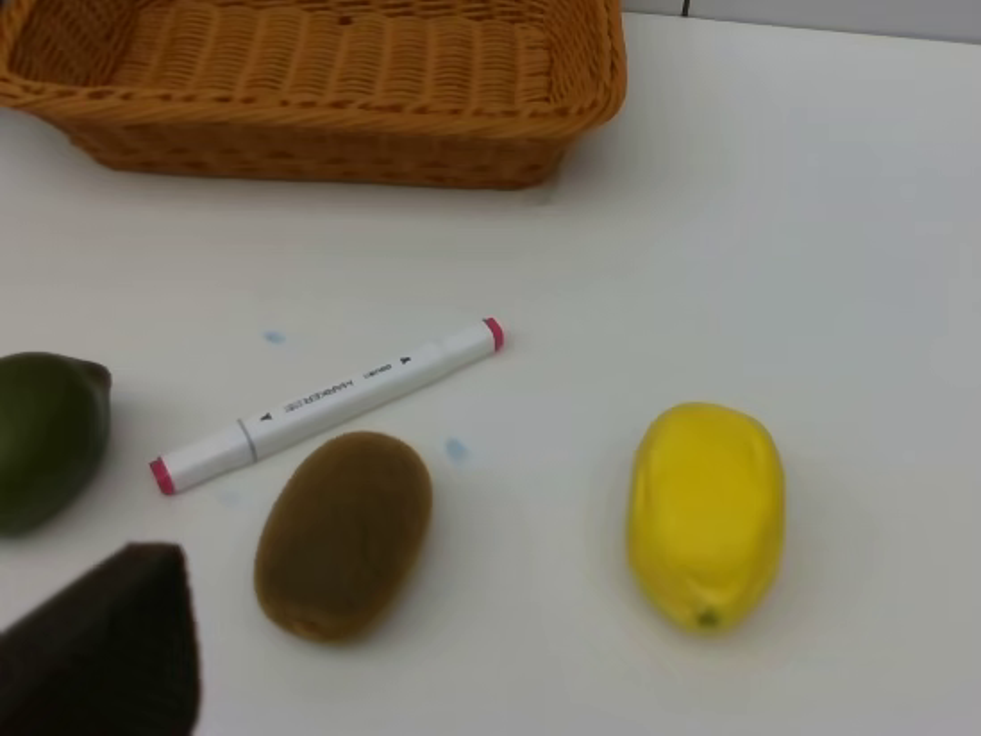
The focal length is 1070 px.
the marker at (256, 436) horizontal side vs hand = Left.
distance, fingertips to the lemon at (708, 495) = 27.6 centimeters.
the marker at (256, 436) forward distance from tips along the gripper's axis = 28.3 centimeters.
